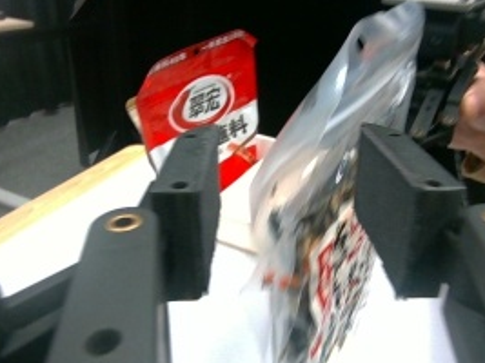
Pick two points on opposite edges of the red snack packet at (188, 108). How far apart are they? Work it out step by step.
Real size ≈ 16.1 cm
Opposite edges: (128, 108), (257, 108)
Size in the image = 257 - 128 = 129 px
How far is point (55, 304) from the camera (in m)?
0.07
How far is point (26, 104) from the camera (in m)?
2.32
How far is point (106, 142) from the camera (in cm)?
158.5
